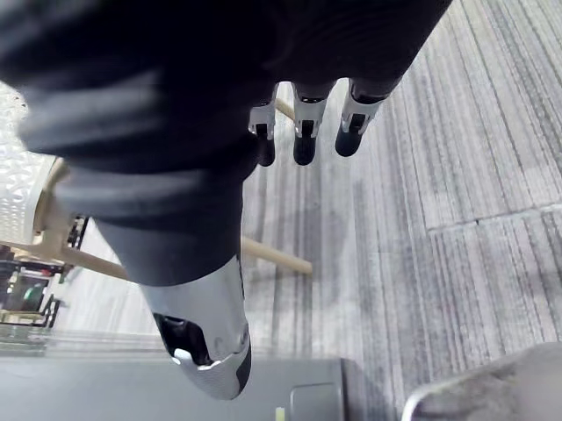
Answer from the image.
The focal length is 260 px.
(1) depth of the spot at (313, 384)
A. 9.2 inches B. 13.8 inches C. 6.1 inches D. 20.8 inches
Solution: B
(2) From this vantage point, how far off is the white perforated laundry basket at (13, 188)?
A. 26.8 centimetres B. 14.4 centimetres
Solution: A
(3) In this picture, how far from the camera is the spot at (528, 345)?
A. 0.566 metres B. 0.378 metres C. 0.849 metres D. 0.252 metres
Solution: D
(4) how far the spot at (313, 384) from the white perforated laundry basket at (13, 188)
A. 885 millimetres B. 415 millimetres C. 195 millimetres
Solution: B
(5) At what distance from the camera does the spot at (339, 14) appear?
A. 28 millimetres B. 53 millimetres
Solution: B
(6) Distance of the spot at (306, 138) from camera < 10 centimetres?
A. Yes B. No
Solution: B
